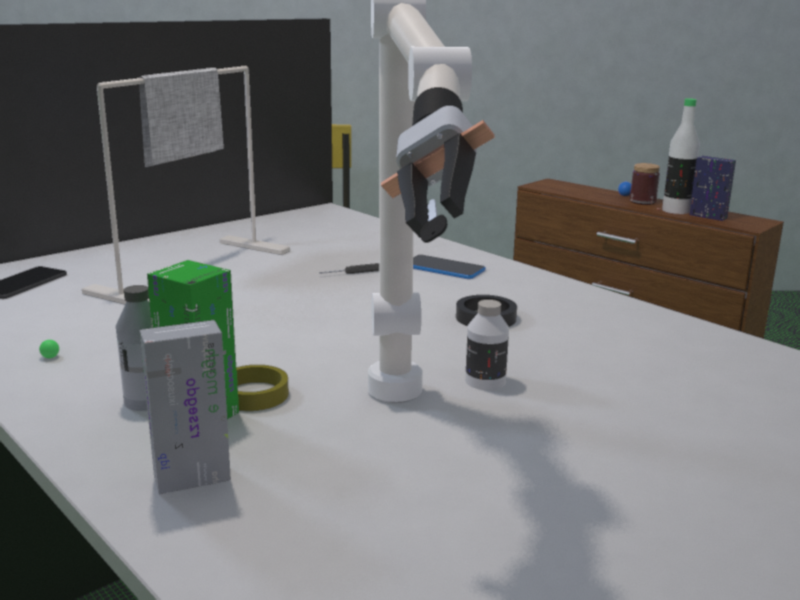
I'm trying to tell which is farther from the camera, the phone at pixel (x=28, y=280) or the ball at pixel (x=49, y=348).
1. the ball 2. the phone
2

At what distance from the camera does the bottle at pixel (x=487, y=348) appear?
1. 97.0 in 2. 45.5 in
2

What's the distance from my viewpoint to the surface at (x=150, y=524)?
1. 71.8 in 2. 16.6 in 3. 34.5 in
3

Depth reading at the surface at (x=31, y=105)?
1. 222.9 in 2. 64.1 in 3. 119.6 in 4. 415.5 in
2

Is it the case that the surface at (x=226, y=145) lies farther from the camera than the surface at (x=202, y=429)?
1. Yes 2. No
1

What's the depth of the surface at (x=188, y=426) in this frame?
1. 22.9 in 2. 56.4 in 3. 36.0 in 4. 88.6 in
3

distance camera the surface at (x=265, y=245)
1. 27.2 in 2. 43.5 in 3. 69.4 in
3

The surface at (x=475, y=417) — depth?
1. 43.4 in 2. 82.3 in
1

